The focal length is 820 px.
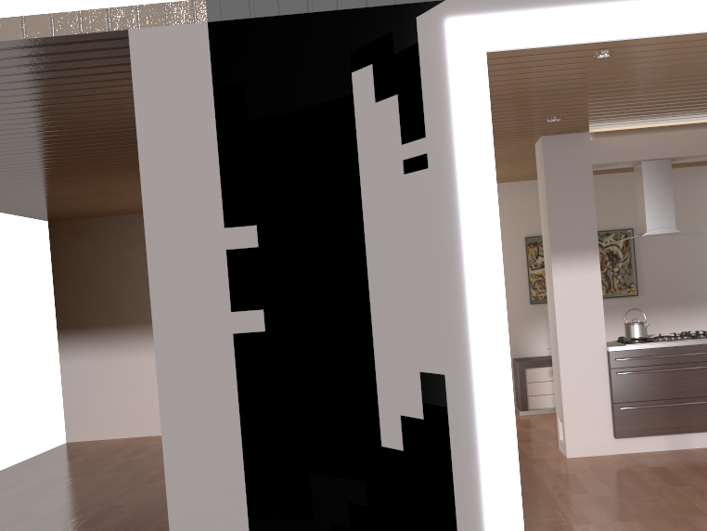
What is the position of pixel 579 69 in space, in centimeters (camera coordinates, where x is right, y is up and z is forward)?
(131, 114, 477)

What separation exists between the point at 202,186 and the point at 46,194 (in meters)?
5.07

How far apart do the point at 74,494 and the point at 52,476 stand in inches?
40.9

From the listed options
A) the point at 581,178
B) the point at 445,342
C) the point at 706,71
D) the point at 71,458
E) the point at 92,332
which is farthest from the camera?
the point at 92,332

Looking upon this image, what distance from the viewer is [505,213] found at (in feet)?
32.0

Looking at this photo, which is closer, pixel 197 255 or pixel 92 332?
pixel 197 255

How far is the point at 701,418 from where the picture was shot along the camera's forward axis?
6589 millimetres

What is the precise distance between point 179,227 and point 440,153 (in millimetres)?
1151

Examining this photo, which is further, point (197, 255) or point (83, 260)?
point (83, 260)

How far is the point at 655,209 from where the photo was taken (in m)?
6.82

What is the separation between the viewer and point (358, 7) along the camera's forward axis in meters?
3.52

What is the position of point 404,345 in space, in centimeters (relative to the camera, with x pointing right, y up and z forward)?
(21, -34, 346)

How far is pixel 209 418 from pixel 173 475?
290 millimetres

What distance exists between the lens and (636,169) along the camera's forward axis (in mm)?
7023

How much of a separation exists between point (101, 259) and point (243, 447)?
7.20 meters

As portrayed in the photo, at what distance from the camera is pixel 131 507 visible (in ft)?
21.0

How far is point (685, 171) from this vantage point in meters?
9.61

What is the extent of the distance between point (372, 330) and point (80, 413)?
7.63 m

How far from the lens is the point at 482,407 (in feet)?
11.2

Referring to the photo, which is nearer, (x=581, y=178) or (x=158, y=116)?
(x=158, y=116)

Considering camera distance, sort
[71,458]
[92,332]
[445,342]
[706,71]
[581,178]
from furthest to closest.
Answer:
[92,332]
[71,458]
[581,178]
[706,71]
[445,342]

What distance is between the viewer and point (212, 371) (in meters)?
3.53

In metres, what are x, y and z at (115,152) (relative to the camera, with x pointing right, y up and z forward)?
(-1.77, 0.84, 6.26)
